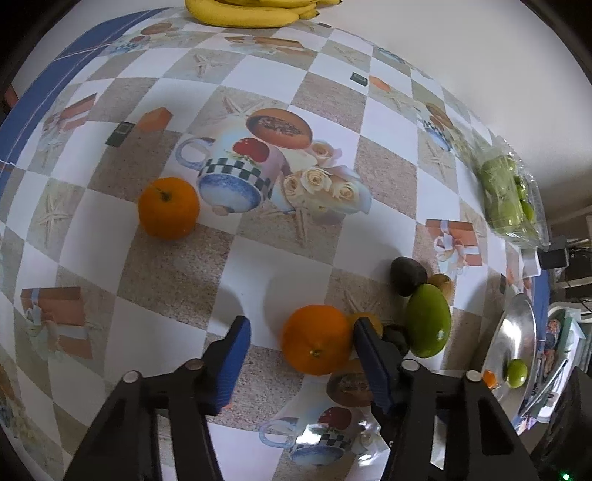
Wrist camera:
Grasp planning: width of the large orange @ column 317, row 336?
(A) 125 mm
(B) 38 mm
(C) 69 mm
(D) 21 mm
B
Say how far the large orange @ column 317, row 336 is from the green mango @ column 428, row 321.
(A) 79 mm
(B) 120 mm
A
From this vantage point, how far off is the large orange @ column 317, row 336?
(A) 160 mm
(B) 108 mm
B
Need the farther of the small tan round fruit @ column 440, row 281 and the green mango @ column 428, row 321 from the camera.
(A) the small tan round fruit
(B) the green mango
A
